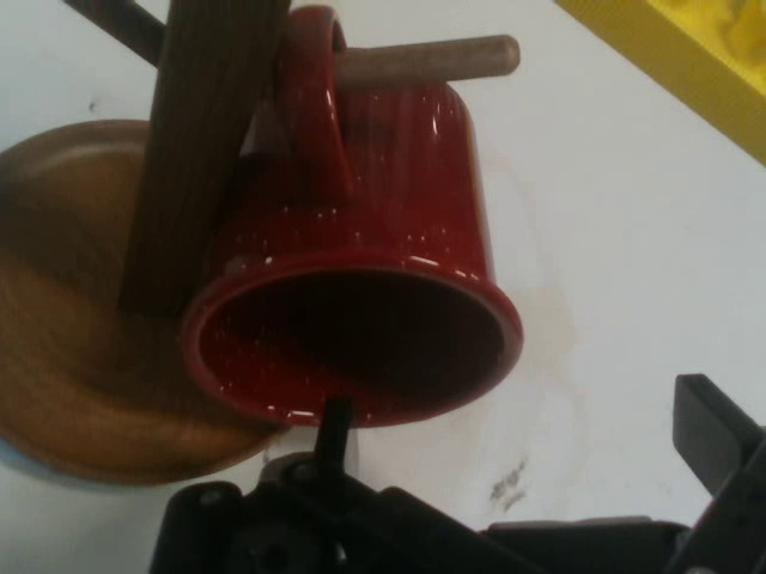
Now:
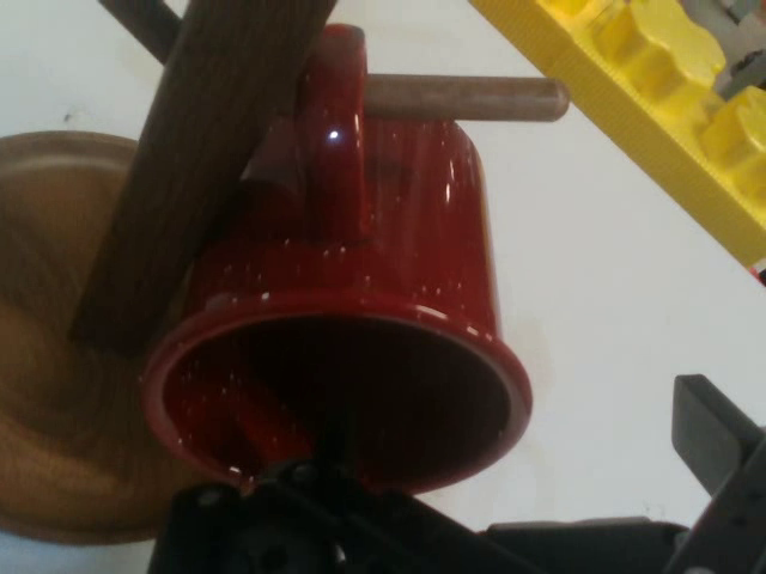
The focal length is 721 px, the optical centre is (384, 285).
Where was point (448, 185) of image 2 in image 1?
[431, 140]
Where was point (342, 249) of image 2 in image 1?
[334, 210]
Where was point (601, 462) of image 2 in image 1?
[624, 373]
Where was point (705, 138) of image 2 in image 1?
[731, 37]
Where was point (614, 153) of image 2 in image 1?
[627, 69]
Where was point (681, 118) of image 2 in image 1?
[704, 19]
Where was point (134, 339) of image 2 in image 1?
[175, 304]
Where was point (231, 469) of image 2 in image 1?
[269, 408]
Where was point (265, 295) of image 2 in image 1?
[268, 260]
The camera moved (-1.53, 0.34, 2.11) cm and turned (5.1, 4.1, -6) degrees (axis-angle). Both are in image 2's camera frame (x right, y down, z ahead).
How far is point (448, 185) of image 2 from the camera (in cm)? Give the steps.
Same point in image 1: (431, 140)
Lens distortion: small
Corrected for the turn = (431, 140) rotated by (-5.1, -4.1, 6) degrees = (390, 209)
Shift in x = 390 - 448 = -58 px
Pixels from centre = 390 - 384 = 6 px
Depth = (focal length * move right - pixels from centre * move ahead) / shift = (721 * (-1.53) - 6 * 2.11) / (-58) = (-1103.13 - 12.66) / (-58) = -1115.79 / (-58) = 19.2 cm
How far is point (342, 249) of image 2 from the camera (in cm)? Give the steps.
Same point in image 1: (334, 210)
Lens distortion: small
Corrected for the turn = (334, 210) rotated by (-5.1, -4.1, 6) degrees = (287, 267)
Shift in x = 287 - 342 = -55 px
Pixels from centre = 287 - 384 = -97 px
Depth = (focal length * move right - pixels from centre * move ahead) / shift = (721 * (-1.53) - (-97) * 2.11) / (-55) = (-1103.13 - (-204.67)) / (-55) = -898.46 / (-55) = 16.3 cm
